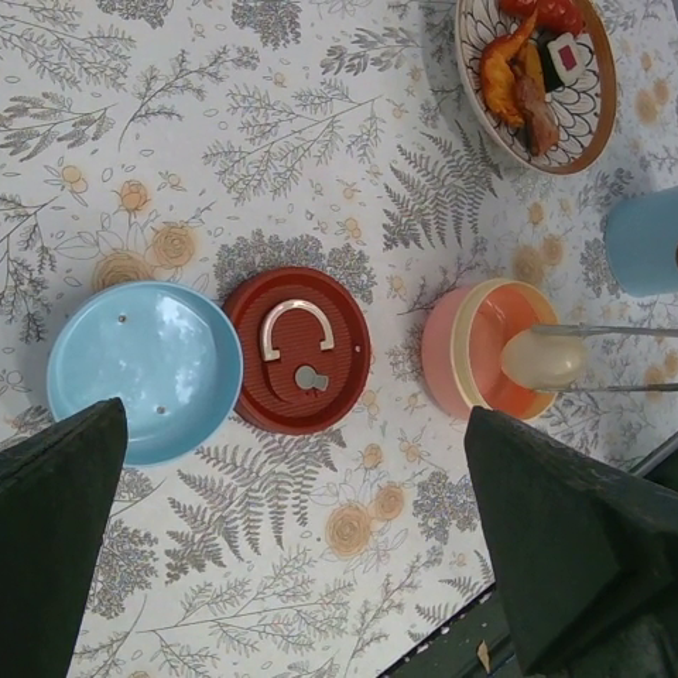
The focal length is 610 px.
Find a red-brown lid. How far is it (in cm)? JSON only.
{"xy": [290, 302], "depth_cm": 41.3}
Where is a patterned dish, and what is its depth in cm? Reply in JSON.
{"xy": [581, 102], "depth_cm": 58.1}
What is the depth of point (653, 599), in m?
0.07
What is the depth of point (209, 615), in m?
0.39
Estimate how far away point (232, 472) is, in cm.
40.6
